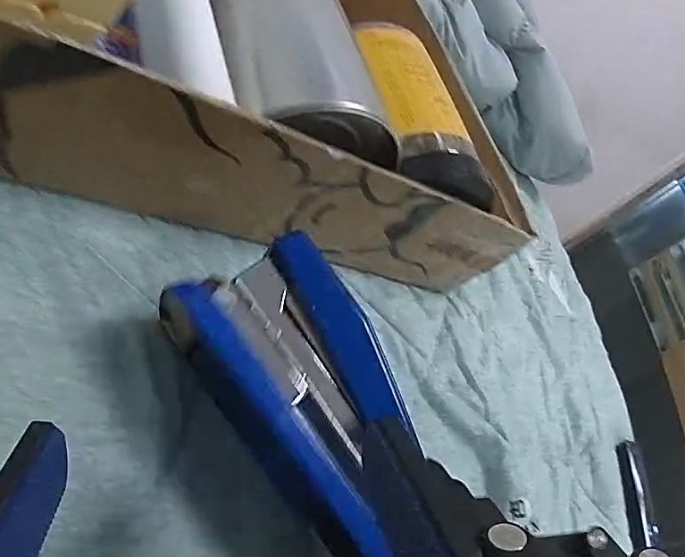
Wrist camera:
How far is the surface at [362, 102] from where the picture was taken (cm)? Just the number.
20.9
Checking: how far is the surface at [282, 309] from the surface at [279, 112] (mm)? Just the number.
73
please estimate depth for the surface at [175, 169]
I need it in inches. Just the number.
7.6
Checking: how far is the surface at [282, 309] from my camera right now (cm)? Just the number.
18.4
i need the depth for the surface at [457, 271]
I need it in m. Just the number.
0.355
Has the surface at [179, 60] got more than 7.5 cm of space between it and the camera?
Yes.
